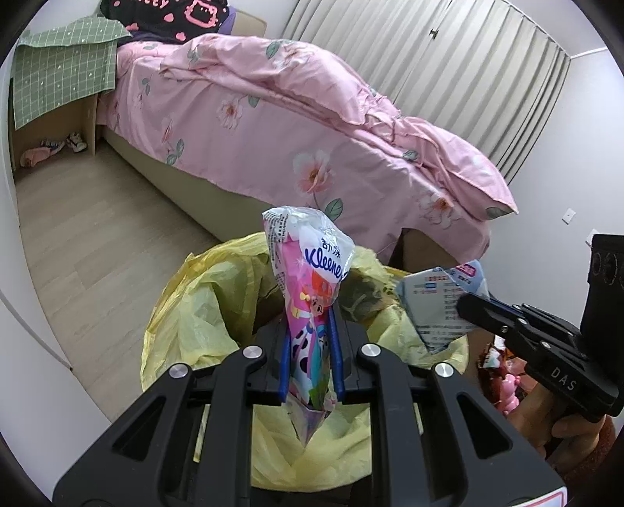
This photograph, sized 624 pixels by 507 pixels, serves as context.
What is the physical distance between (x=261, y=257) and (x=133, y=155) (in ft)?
3.600

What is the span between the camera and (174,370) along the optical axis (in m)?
0.064

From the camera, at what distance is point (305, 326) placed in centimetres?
9.2

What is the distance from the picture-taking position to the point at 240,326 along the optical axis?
272 mm

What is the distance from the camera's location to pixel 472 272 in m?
0.136

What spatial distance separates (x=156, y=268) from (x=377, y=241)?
69.3 cm

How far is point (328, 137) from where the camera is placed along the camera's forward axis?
1.678ft

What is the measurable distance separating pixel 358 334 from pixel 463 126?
7.831 ft

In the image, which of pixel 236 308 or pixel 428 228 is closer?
pixel 236 308

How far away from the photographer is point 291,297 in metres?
0.095

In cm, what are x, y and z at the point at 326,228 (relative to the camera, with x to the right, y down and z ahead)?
(0.8, -1.0, 11.5)

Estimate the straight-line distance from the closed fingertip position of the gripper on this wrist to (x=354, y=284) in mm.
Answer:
149

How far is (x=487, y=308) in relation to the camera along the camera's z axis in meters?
0.122

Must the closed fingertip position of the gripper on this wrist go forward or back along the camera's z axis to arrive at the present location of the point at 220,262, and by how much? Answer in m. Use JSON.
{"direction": "forward", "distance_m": 0.067}

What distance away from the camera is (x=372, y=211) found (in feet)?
1.819

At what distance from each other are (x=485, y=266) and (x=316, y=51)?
1.855 metres

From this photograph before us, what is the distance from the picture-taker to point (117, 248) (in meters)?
0.657

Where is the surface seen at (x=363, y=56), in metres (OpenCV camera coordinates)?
(0.521, -1.845, 1.708)

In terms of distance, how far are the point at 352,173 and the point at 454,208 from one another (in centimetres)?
25.2

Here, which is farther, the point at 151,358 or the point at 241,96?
the point at 241,96

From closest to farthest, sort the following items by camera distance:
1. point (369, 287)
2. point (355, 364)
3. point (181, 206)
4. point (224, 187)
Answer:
point (355, 364) < point (369, 287) < point (224, 187) < point (181, 206)

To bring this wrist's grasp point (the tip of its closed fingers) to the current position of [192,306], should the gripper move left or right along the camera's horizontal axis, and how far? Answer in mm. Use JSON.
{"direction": "left", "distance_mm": 85}

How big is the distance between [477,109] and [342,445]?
2485 millimetres

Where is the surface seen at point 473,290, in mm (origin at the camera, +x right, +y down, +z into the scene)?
(112, 29, 133)

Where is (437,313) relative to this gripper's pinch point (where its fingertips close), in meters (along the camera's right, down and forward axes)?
(0.093, 0.012, 0.020)

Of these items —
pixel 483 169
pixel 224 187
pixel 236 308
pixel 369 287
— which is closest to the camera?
pixel 236 308

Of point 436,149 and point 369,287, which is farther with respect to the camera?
point 436,149
